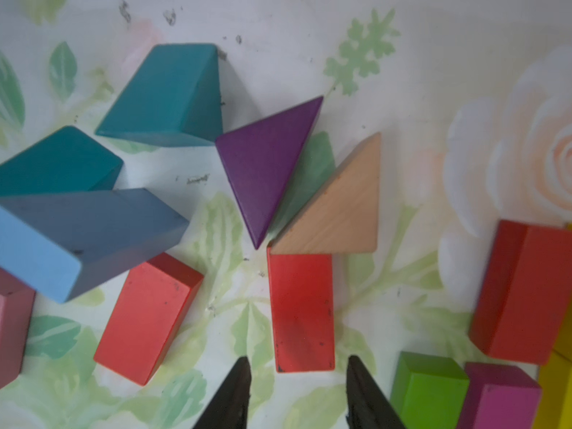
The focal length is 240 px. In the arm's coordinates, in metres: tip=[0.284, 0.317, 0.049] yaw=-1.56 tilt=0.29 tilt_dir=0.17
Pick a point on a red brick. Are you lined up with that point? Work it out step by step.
Red brick: at (300, 308)
Where the gripper would land: (301, 331)
Offset right in the image ≈ -0.001 m
Offset up in the image ≈ 0.011 m
Image right, in the arm's axes = (cos(yaw), sin(yaw)) = (cos(-1.56), sin(-1.56)) = (0.011, -1.000)
Image up, in the arm's axes = (-sin(yaw), cos(yaw)) = (1.000, 0.011)
Move = offset right × image right + offset up × image up = -0.001 × (0.011, -1.000) + 0.011 × (1.000, 0.011) = (0.011, 0.001) m
Target = tip + move = (0.284, 0.317) + (0.011, 0.001) = (0.295, 0.318) m
Distance to move = √(0.011² + 0.001²) = 0.011 m
Lined up (within 0.02 m)? 0.011 < 0.02, so yes
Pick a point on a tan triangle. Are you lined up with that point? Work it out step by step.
Tan triangle: at (336, 211)
Where the gripper would land: (301, 331)
Offset right in the image ≈ 0.013 m
Offset up in the image ≈ 0.056 m
Image right, in the arm's axes = (cos(yaw), sin(yaw)) = (cos(-1.56), sin(-1.56)) = (0.011, -1.000)
Image up, in the arm's axes = (-sin(yaw), cos(yaw)) = (1.000, 0.011)
Move = offset right × image right + offset up × image up = 0.013 × (0.011, -1.000) + 0.056 × (1.000, 0.011) = (0.056, -0.012) m
Target = tip + move = (0.284, 0.317) + (0.056, -0.012) = (0.340, 0.305) m
Distance to move = √(0.056² + (-0.012)²) = 0.057 m
Lined up (within 0.02 m)? 0.057 ≥ 0.02, so no
